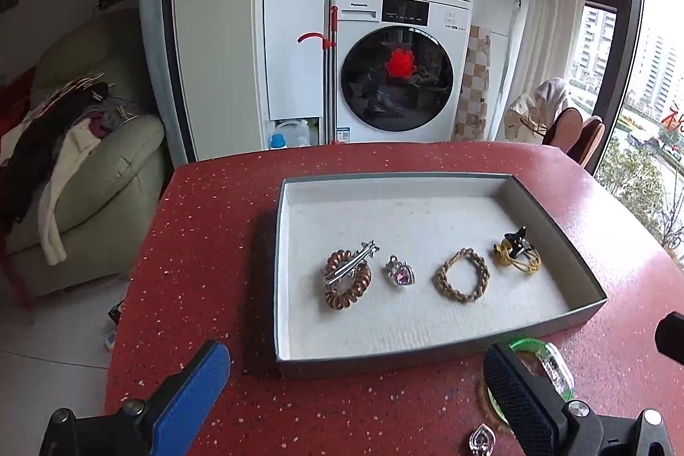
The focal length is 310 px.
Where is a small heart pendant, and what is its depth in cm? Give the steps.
Location: (400, 271)
Edge pixels: (385, 264), (414, 282)
Span in pixels = sqrt((414 - 385)**2 + (282 - 264)**2) = 34 px
Actual span ~ 3.0 cm
Distance from the camera = focal length * actual span / span in pixels = 310 * 3.0 / 34 = 27.4 cm
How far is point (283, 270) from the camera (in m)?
0.249
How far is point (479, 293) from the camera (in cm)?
24.9
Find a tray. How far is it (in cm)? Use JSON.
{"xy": [392, 362], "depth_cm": 19.3}
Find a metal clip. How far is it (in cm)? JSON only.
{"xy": [347, 267], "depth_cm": 24.7}
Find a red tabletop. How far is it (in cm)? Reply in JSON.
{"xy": [333, 451], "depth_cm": 16.6}
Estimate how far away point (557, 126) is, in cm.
79.4
